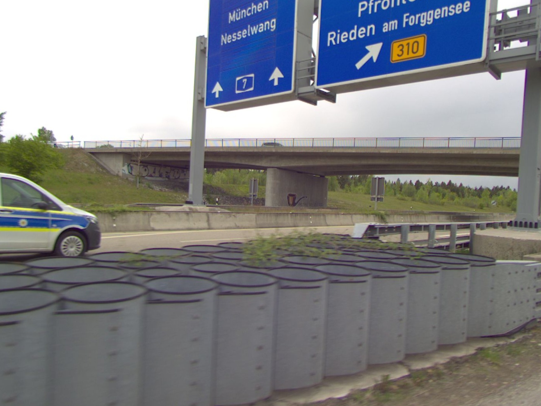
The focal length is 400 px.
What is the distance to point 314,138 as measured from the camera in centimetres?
4963

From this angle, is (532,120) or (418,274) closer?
(418,274)

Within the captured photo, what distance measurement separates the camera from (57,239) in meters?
8.72

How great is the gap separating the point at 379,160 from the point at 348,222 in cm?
2015

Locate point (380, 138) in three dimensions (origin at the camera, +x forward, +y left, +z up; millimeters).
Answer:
(46516, -12515, 7112)

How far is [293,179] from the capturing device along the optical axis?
183ft

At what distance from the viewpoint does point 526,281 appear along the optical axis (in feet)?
15.9

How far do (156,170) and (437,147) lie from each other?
1661 inches

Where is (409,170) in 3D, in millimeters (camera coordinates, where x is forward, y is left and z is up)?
(56991, -19379, 4308)

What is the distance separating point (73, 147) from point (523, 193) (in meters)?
64.5

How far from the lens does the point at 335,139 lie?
48627 millimetres

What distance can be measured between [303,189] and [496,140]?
2431 cm

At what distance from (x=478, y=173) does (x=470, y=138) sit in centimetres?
1266

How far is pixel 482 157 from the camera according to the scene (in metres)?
44.5

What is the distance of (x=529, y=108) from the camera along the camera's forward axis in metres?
11.1

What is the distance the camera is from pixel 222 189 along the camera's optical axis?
71.7 metres

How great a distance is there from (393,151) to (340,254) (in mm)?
43756

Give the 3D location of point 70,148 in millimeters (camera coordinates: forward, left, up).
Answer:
(62542, 31496, 8223)

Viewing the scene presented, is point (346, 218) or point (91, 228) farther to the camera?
point (346, 218)

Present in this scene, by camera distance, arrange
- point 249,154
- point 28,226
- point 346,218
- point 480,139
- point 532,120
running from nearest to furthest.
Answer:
point 28,226 → point 532,120 → point 346,218 → point 480,139 → point 249,154

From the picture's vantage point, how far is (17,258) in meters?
9.15

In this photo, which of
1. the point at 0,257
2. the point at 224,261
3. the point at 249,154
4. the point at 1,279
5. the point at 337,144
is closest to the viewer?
the point at 224,261
